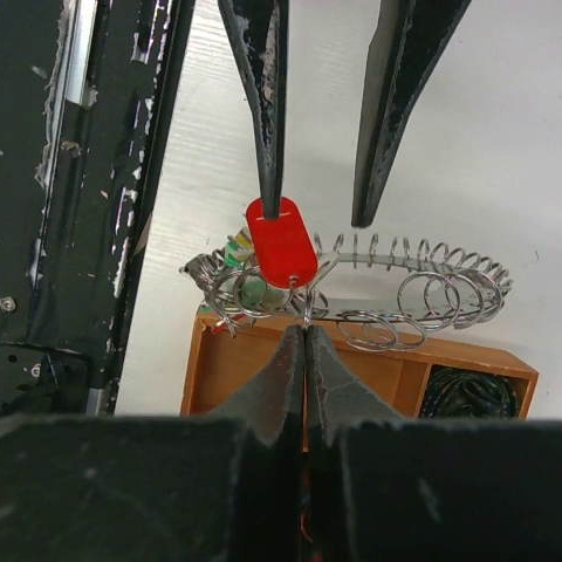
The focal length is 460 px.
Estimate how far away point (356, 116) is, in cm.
34.0
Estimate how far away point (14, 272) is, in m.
0.334
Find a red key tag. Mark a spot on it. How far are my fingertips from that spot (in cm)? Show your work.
Where the fingertips would meet: at (306, 334), depth ≈ 14.9 cm
Red key tag: at (285, 252), depth ≈ 17.1 cm
Forward = object depth - fingertip depth = 17.1 - 14.9 = 2.2 cm
Right of the fingertips ≈ -0.8 cm
Down from the fingertips ≈ -2.8 cm
Total distance = sqrt(forward^2 + right^2 + down^2) = sqrt(2.2^2 + (-0.8)^2 + (-2.8)^2) = 3.6 cm
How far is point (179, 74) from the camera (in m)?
0.323
